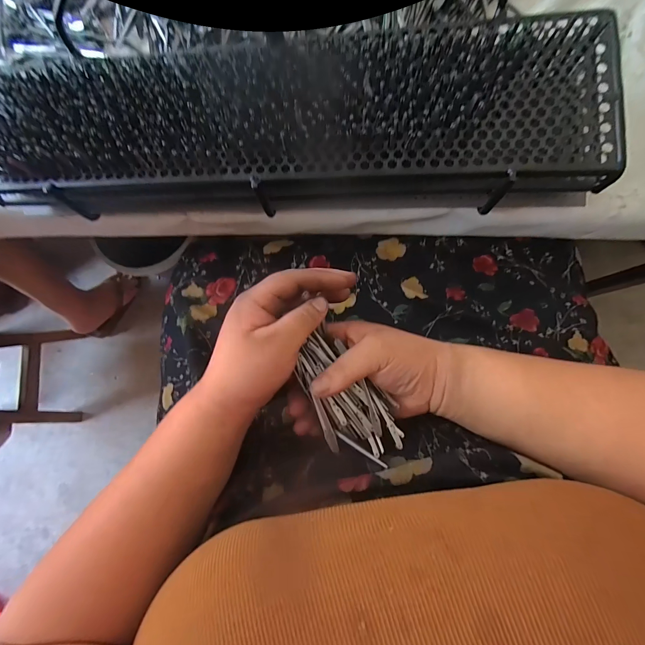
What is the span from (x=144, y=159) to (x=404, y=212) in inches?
10.52

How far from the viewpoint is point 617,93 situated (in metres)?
0.27

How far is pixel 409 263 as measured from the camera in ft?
1.32

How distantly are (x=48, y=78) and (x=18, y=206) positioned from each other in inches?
5.75

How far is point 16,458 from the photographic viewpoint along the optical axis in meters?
0.86

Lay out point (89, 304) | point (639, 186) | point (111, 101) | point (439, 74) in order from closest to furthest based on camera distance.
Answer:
point (439, 74) < point (111, 101) < point (639, 186) < point (89, 304)

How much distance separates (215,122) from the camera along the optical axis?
28.8 cm

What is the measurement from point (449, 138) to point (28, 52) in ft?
1.78

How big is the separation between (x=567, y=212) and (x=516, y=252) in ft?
0.22

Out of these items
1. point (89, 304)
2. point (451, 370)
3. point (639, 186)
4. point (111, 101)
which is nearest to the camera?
point (451, 370)

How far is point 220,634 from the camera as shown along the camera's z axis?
17.9 centimetres

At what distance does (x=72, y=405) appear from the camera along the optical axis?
2.835 feet

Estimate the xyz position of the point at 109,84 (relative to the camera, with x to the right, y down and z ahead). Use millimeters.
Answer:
(-208, -232, 307)

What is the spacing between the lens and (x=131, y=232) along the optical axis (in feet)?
1.35

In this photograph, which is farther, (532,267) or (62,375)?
(62,375)

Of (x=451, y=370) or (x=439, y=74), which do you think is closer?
(x=451, y=370)

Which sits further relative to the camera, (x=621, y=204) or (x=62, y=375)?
(x=62, y=375)

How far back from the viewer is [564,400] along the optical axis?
0.755ft

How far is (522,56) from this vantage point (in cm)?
27.3

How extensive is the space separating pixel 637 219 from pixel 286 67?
0.37 meters

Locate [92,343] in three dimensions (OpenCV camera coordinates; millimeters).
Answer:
(-675, 61, 919)

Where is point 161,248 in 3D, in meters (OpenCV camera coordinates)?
(-0.347, -0.158, 0.680)

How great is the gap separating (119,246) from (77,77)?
38.5 cm
